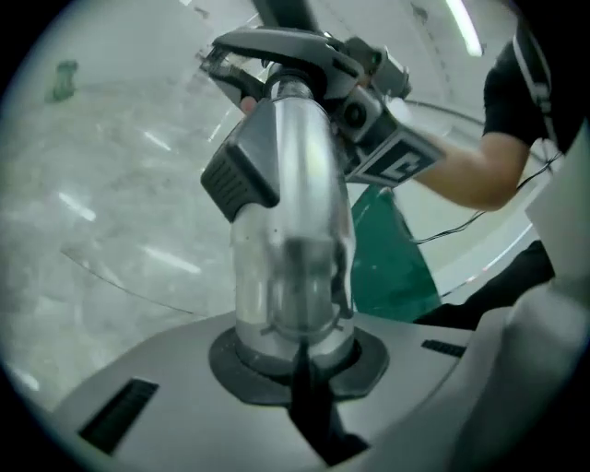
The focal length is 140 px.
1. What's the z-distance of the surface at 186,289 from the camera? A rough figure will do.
Its depth is about 27 centimeters.
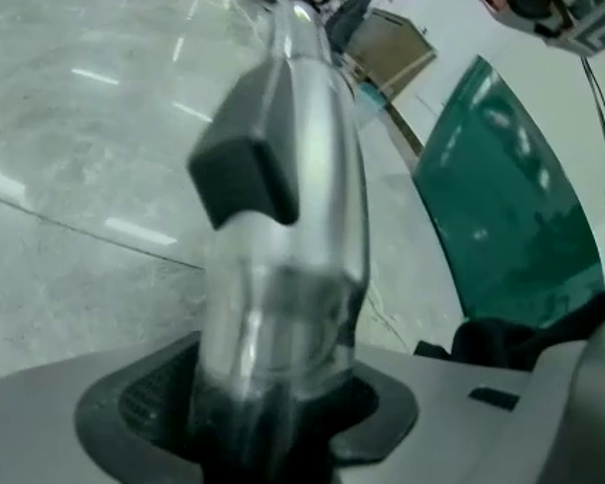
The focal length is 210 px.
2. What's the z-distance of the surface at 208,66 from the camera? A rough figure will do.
Its depth is about 33 centimeters.
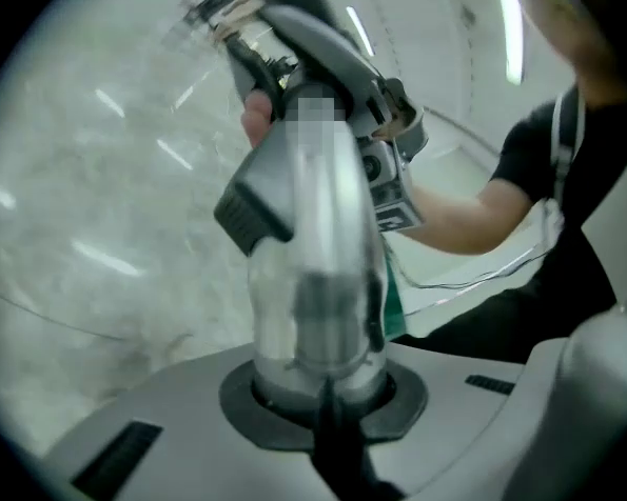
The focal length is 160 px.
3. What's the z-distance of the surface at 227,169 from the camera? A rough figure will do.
Its depth is about 67 centimeters.
